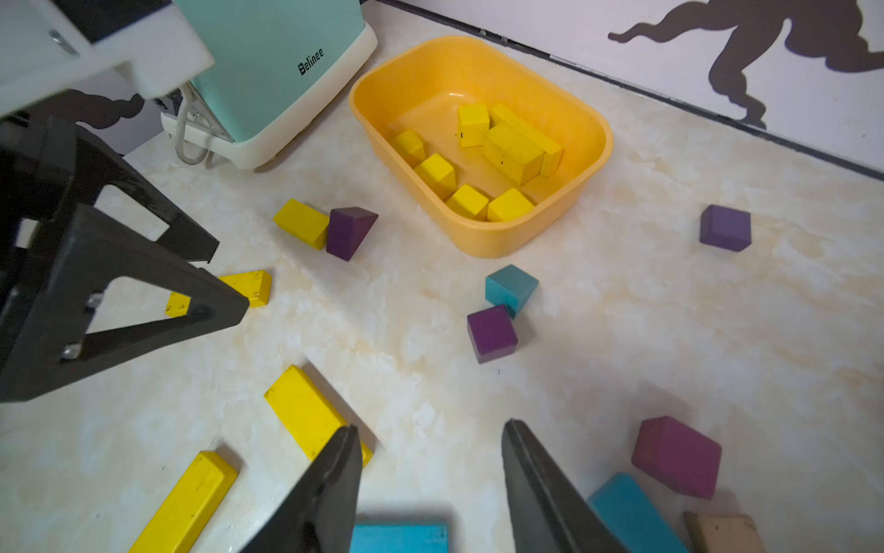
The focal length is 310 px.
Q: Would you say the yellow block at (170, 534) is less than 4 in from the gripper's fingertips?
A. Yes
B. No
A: B.
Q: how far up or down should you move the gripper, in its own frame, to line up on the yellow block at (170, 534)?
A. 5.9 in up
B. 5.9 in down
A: B.
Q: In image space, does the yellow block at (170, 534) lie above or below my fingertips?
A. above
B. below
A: B.
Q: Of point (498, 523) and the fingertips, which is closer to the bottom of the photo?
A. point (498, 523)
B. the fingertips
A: A.
